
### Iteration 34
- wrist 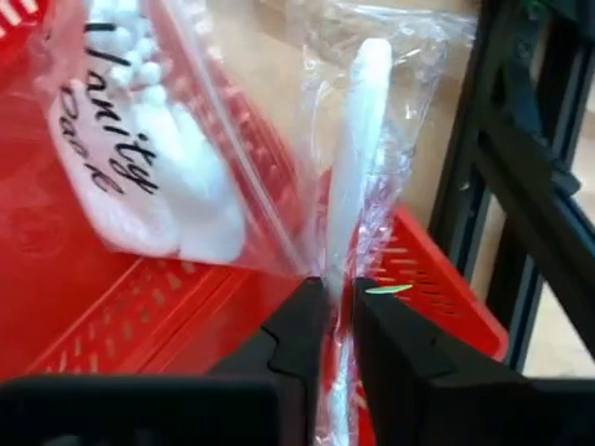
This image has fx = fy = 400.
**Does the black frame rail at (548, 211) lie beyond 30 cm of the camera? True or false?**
False.

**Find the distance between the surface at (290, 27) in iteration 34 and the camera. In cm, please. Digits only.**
18.2

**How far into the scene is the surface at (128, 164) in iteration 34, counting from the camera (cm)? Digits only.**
10.5


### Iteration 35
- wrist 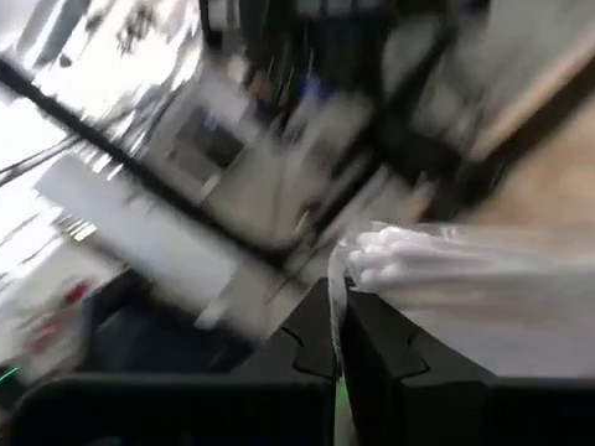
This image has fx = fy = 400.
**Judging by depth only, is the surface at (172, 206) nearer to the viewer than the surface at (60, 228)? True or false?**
True.

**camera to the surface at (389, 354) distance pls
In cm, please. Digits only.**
6.5

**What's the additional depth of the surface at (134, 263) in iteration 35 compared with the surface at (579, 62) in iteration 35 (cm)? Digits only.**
364.2

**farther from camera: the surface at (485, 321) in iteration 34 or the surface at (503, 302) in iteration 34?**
surface at (503, 302) in iteration 34

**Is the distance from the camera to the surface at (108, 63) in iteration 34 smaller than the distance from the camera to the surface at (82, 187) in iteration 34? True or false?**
True.

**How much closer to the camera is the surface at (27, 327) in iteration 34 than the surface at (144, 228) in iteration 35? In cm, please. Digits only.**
431.9

